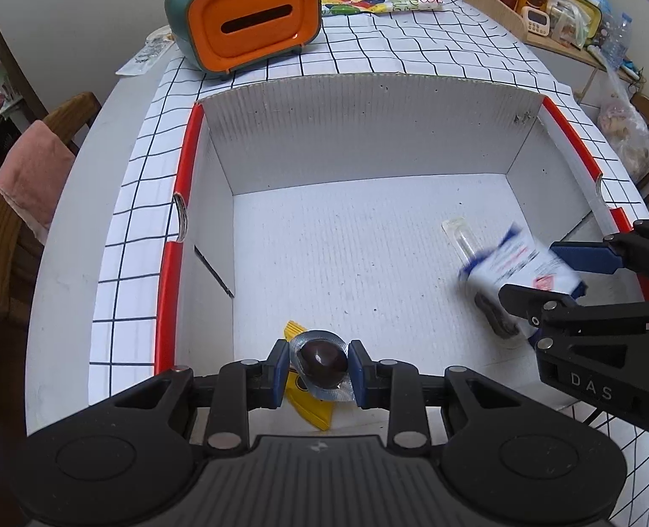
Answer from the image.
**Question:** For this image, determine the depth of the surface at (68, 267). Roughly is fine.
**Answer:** Roughly 25 centimeters

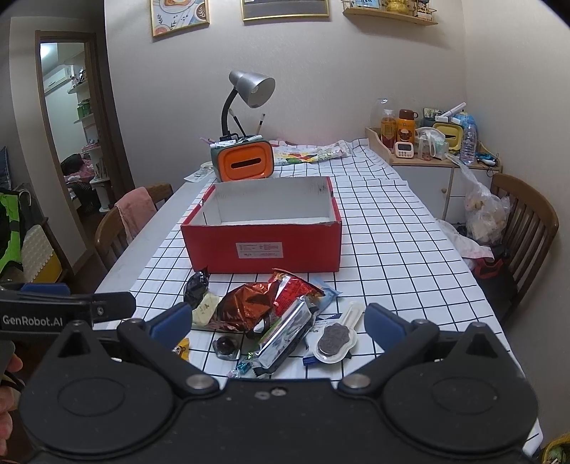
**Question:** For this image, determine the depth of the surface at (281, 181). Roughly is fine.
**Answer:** Roughly 61 centimeters

